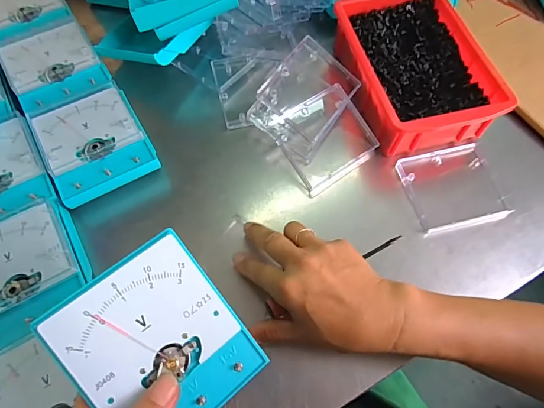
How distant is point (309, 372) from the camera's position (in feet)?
1.061

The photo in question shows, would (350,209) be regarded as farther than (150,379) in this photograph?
Yes

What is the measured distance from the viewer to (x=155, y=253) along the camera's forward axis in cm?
24.0

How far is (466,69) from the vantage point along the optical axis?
1.397 feet

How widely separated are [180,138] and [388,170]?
0.239 meters

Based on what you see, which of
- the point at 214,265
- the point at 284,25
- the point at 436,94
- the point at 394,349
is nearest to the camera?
the point at 394,349

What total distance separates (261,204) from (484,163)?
9.81 inches

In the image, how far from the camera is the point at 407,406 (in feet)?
1.624

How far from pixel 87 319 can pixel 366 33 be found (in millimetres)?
418

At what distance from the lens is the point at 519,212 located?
0.389 metres

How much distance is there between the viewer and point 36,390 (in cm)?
28.1

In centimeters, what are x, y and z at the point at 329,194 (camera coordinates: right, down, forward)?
(6.1, -1.0, 39.9)

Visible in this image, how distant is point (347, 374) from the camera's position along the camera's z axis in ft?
1.053

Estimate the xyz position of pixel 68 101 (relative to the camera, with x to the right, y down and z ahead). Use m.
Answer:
(-0.222, -0.112, 0.404)

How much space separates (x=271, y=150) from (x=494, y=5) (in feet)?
1.244

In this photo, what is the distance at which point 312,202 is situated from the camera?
39.6 cm

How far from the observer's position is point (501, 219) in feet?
1.265

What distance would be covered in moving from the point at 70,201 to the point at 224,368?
229mm

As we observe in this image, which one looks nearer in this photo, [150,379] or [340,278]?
[150,379]

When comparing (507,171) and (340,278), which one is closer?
(340,278)

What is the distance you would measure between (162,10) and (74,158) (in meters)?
0.183

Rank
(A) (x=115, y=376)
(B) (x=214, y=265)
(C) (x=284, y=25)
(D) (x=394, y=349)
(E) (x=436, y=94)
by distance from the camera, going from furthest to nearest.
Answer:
(C) (x=284, y=25) > (E) (x=436, y=94) > (B) (x=214, y=265) > (D) (x=394, y=349) > (A) (x=115, y=376)

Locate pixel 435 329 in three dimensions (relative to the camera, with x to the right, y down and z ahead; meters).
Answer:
(0.119, 0.091, 0.272)
